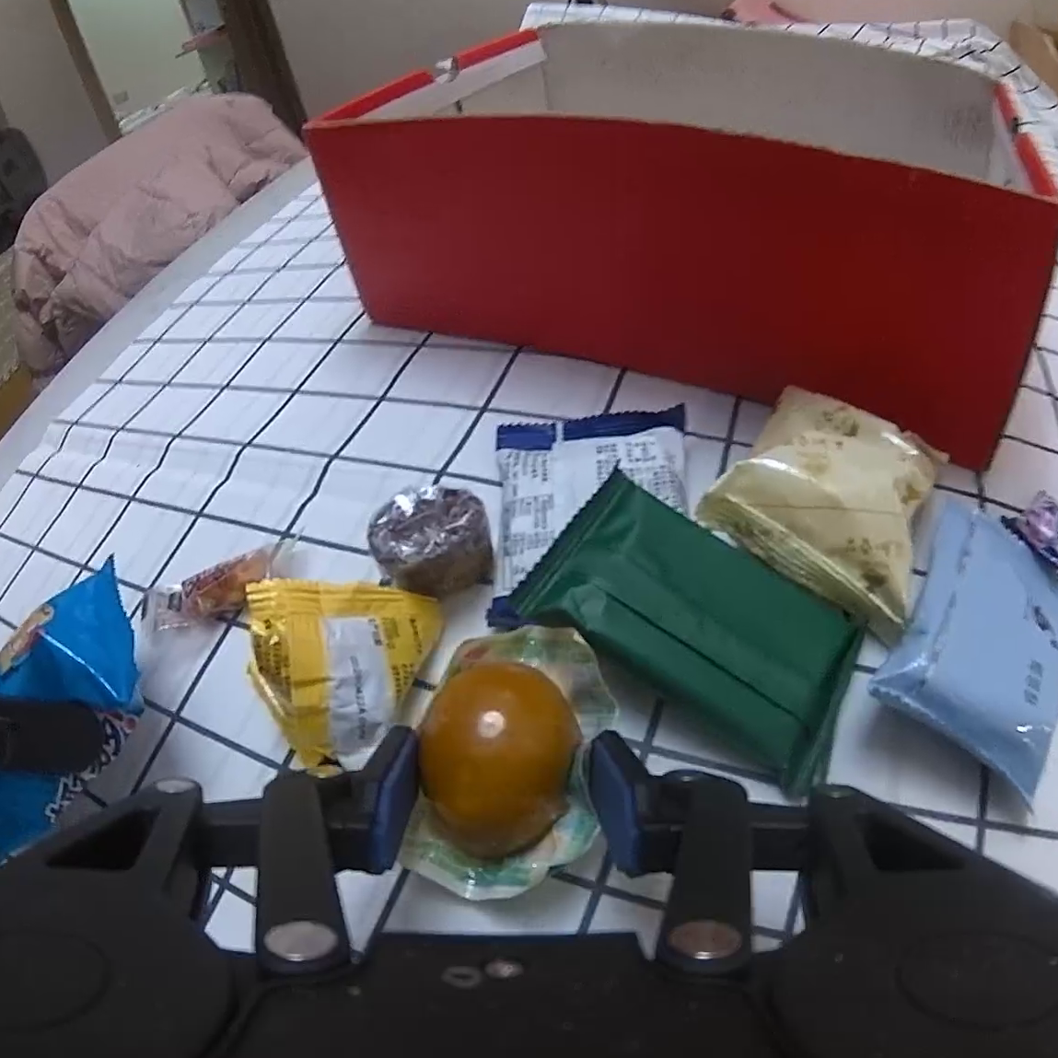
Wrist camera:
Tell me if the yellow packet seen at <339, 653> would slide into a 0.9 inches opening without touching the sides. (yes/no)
No
